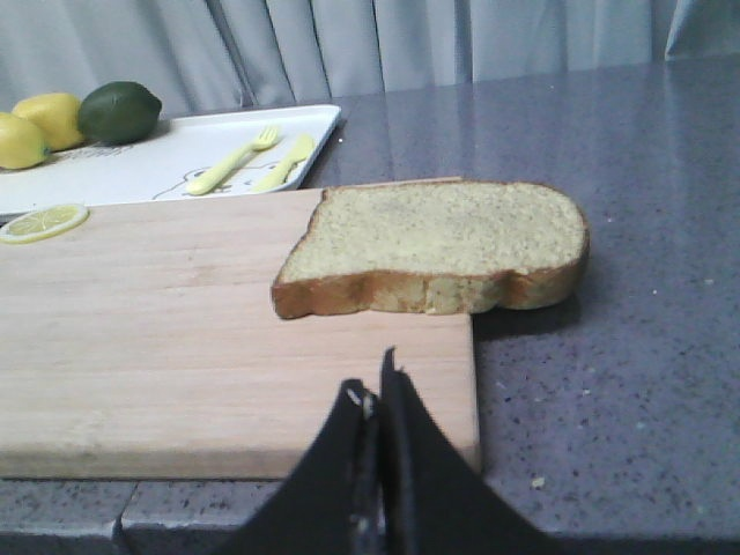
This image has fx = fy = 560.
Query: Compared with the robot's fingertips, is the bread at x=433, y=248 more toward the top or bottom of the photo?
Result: top
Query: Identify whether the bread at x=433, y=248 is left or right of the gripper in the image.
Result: right
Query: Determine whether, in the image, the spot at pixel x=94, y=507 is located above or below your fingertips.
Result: below
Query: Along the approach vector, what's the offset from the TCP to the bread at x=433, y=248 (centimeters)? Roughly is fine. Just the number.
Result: 16
